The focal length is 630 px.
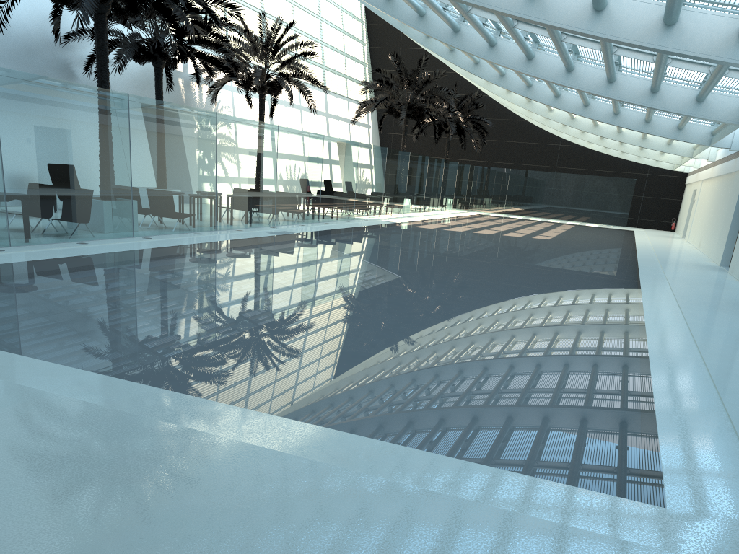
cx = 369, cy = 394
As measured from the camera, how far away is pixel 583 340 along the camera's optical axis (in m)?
7.51

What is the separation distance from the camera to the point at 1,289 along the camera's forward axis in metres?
7.41

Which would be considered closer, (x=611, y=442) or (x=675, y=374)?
(x=611, y=442)

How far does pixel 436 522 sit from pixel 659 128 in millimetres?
20175

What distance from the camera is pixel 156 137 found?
501 inches

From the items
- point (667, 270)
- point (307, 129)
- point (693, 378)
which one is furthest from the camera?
point (307, 129)

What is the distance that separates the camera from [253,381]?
5074 millimetres

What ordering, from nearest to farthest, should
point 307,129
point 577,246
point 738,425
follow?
point 738,425, point 577,246, point 307,129

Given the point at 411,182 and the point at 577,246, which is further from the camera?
the point at 411,182

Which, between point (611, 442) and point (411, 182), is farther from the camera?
point (411, 182)

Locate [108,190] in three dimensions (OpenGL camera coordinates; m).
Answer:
(-4.91, 3.83, -11.85)

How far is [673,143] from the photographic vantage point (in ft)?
79.8

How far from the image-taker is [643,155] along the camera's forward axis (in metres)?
30.1

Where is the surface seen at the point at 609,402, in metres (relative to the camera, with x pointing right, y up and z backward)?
(2.04, -0.07, -5.36)

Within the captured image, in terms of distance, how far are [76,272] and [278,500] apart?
23.3 feet

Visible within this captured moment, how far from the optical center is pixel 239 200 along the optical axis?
15869mm

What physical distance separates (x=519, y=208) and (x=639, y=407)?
115 ft

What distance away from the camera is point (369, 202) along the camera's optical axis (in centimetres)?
2381

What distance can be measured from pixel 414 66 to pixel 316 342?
3833 cm

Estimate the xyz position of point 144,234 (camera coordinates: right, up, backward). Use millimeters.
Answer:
(-4636, 3285, -12975)

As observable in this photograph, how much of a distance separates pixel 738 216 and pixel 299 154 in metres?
12.4

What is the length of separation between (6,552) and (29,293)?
5.63 m

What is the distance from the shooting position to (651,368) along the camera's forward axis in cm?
655
